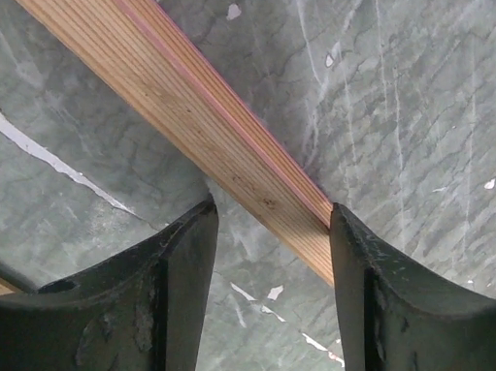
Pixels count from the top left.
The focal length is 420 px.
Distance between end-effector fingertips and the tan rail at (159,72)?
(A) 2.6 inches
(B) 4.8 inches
A
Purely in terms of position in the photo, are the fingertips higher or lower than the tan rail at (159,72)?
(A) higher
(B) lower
B
